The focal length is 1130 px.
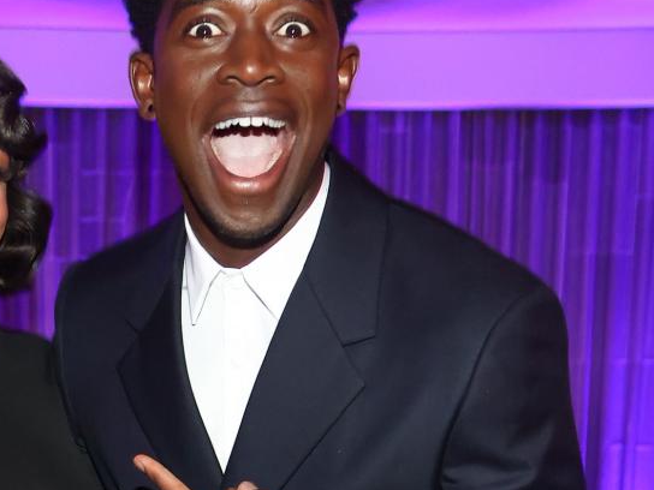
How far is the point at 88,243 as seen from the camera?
25.1 ft

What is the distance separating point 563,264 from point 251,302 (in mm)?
6319

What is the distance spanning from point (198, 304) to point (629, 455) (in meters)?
6.52

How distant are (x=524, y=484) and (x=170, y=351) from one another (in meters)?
0.51

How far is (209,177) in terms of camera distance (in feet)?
4.73

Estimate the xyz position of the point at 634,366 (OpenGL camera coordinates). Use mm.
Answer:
(1951, -782, -7657)

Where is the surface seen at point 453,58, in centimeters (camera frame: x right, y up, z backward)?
(81, 121, -750)

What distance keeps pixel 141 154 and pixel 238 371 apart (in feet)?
20.6

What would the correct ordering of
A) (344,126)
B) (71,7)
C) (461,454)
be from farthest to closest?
(344,126), (71,7), (461,454)

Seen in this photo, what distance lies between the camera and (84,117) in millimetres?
7595

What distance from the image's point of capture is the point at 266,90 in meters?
1.39

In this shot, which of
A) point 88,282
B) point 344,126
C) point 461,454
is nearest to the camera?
point 461,454

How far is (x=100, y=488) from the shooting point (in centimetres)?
176

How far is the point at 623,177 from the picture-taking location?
25.2ft

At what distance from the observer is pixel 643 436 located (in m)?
7.66

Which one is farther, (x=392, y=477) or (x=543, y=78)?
(x=543, y=78)

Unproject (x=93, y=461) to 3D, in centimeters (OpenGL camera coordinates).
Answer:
(-36, -34, -175)

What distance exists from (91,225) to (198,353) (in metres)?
6.20

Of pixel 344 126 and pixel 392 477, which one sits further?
pixel 344 126

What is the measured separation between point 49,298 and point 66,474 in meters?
6.02

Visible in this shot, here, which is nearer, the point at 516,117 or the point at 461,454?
the point at 461,454

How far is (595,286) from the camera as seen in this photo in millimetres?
7686

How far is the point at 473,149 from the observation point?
7.74 meters
